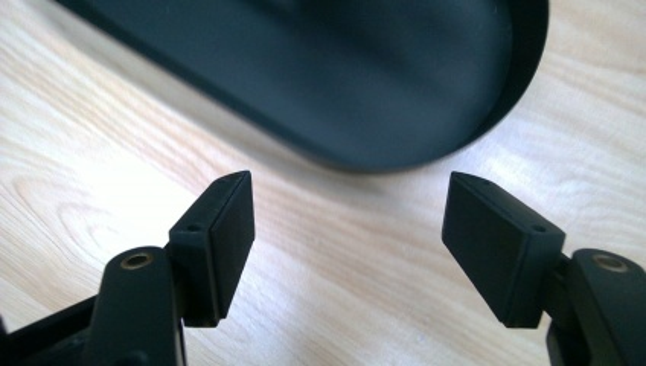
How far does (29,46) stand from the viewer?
188 millimetres

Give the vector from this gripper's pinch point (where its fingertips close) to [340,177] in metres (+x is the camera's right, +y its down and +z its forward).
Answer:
(0.001, -0.009, 0.063)

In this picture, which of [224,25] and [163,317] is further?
[224,25]

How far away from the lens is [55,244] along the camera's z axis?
0.177 m

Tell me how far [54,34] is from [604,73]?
0.305 metres

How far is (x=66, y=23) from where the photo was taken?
188 mm

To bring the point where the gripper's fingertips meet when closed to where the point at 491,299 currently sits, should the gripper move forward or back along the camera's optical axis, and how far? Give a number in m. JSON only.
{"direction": "back", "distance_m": 0.032}

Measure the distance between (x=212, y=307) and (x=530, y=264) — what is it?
0.070 metres

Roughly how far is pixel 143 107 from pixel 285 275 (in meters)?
0.120

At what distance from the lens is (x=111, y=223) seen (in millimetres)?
177

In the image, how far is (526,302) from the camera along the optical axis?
73 millimetres

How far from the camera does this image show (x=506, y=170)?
0.566 ft

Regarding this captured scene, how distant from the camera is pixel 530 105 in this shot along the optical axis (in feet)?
0.574

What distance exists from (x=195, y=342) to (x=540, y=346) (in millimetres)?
174

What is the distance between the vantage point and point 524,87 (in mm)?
148

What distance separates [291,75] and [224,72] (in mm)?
37

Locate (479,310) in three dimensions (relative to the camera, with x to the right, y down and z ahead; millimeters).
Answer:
(79, 65, 167)

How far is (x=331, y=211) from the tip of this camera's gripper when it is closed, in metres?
0.062

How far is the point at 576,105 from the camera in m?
0.174

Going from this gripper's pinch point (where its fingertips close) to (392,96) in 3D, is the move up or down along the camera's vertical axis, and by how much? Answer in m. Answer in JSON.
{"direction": "up", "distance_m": 0.052}

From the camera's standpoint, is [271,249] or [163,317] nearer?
[163,317]

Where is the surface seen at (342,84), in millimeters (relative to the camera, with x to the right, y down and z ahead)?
(11, -53, 177)

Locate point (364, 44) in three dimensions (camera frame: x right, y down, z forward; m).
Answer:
(0.023, -0.074, 0.179)

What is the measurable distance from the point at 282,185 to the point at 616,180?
0.569 feet
